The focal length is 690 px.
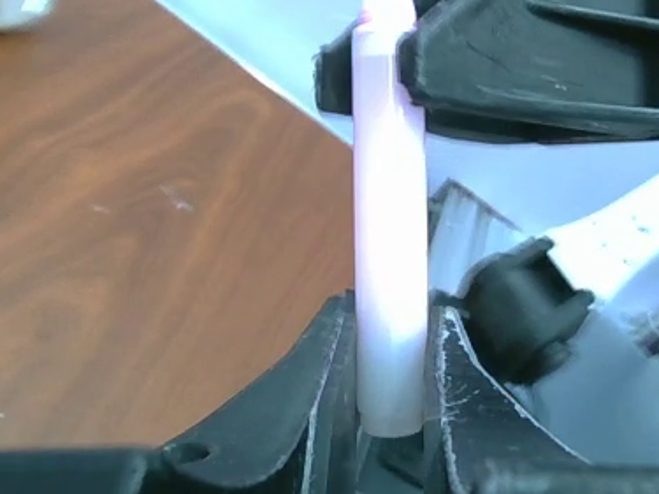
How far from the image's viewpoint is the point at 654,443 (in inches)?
25.78

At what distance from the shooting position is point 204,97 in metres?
0.646

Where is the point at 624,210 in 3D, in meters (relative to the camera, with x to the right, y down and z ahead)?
(0.210, -0.026, 0.464)

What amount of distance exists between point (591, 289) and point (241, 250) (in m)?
0.263

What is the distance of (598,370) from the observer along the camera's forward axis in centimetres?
68.5

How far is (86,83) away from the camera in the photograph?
573 mm

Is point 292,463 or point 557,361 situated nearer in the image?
point 292,463

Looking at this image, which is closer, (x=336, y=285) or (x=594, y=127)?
(x=594, y=127)

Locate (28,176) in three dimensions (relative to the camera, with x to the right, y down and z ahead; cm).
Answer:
(-19.8, -4.8, 48.5)

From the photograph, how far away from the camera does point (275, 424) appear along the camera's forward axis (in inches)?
3.41

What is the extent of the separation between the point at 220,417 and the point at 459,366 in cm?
3.6

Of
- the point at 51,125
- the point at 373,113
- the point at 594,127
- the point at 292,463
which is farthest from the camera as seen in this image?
the point at 51,125

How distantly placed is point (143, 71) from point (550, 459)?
609 millimetres

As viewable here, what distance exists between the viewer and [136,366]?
43.6cm

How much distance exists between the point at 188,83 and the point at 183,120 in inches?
2.19

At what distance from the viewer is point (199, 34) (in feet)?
2.331

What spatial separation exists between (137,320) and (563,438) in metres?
0.407

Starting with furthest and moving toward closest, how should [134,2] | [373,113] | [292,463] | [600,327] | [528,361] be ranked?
[600,327]
[134,2]
[528,361]
[373,113]
[292,463]

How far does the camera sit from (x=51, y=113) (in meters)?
0.533

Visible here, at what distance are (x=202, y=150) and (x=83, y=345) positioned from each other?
22.1 cm

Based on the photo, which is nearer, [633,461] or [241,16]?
[633,461]

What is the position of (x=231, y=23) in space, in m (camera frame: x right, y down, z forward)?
(-0.107, -0.244, 0.759)

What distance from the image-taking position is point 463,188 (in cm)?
78.5
